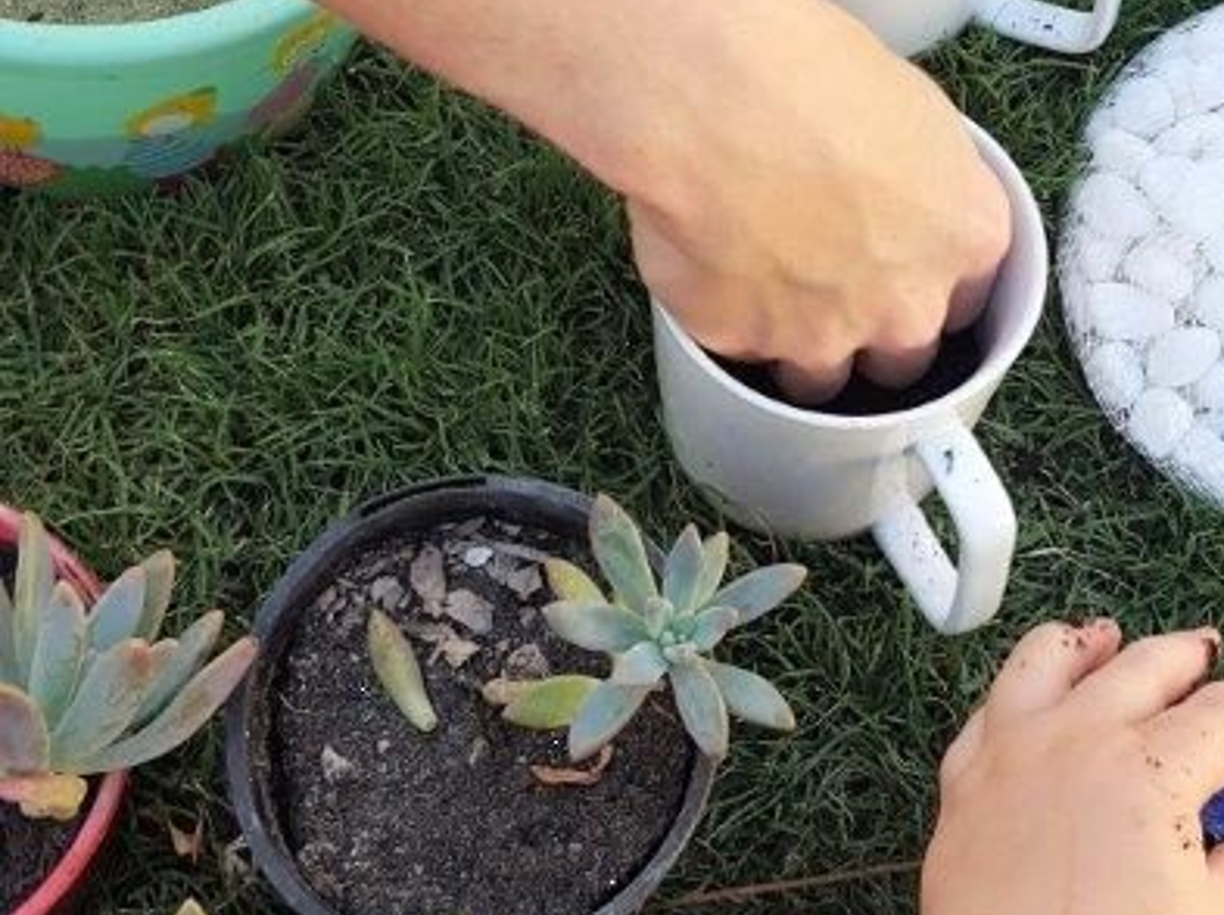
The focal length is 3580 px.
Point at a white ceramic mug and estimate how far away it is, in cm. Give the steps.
Position in the image: (879, 449)
Endpoints: (692, 480), (1026, 347)
Apparent size = sqrt((1026 - 692)**2 + (480 - 347)**2) = 360 px
Physical size ~ 8.6 cm
Distance from the camera = focal length * physical size / apparent size = 3580 * 8.6 / 360 = 85.5 cm
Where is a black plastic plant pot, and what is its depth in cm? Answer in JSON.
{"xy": [456, 748], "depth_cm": 87.4}
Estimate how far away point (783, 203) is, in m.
0.76
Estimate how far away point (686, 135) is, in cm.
74.4
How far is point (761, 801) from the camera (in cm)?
94.1
